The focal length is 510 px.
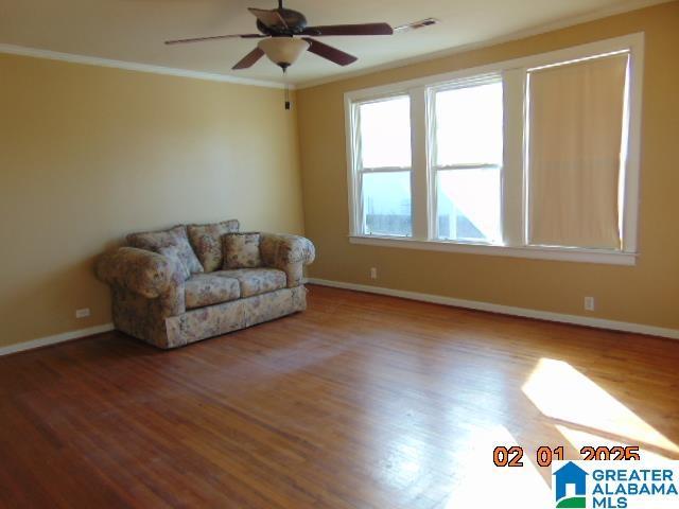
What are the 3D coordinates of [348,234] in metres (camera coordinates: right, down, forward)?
(0.11, -0.24, 6.25)

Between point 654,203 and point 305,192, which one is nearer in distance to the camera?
point 654,203

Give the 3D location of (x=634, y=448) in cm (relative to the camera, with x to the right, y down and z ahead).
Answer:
(146, 96, 250)

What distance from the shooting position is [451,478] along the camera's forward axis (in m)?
2.32

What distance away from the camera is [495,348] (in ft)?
13.1

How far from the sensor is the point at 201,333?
14.6 ft

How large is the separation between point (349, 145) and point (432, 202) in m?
1.32

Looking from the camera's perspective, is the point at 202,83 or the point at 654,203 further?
the point at 202,83

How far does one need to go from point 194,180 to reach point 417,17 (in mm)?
2941

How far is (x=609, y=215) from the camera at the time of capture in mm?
4141

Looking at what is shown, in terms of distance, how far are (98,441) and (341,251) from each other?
3.96 m

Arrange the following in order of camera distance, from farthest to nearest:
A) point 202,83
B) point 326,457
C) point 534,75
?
point 202,83, point 534,75, point 326,457

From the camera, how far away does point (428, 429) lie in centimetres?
278

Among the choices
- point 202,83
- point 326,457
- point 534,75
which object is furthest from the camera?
point 202,83

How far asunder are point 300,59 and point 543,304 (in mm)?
3316

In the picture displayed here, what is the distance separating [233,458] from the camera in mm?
2590

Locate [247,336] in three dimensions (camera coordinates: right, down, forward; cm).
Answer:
(-83, 75, 459)

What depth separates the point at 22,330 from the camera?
4453mm

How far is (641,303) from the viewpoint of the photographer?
407 centimetres

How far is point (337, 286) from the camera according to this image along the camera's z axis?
647 cm

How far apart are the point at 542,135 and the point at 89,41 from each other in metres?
3.90

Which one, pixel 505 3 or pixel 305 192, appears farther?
pixel 305 192

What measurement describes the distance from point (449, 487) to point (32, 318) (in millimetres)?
3949
